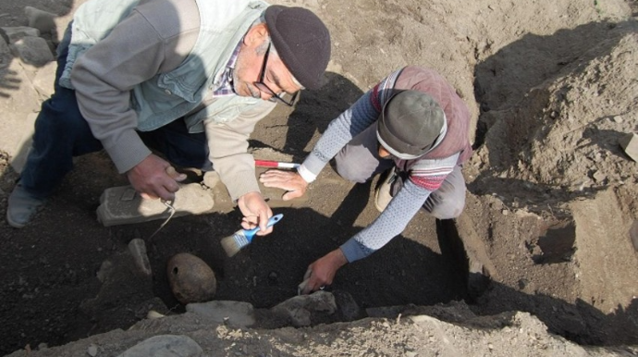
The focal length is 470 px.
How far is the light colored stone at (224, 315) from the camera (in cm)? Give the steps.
Opposite edges: (185, 308), (254, 315)
Physical span ≈ 35.6 cm
Span in the image = √((254 − 185)² + (315 − 308)²) = 69 px
Distance from the camera = focal length × physical span ÷ span in the image = 470 × 35.6 ÷ 69 = 242.5 cm
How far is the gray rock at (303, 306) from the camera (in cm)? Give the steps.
Opposite edges: (270, 312), (335, 297)
Physical span ≈ 37.0 cm
Span in the image = √((335 − 270)² + (312 − 297)²) = 67 px
Distance from the camera = focal length × physical span ÷ span in the image = 470 × 37.0 ÷ 67 = 259.6 cm
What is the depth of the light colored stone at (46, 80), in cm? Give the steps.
Opposite edges: (48, 62), (43, 100)
Physical span ≈ 24.7 cm
Span in the image = √((48 − 43)² + (100 − 62)²) = 38 px
Distance from the camera = focal length × physical span ÷ span in the image = 470 × 24.7 ÷ 38 = 305.5 cm
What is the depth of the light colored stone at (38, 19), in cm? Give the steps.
Opposite edges: (25, 16), (56, 26)
Physical span ≈ 24.6 cm
Span in the image = √((56 − 25)² + (26 − 16)²) = 33 px
Distance from the camera = focal length × physical span ÷ span in the image = 470 × 24.6 ÷ 33 = 350.4 cm
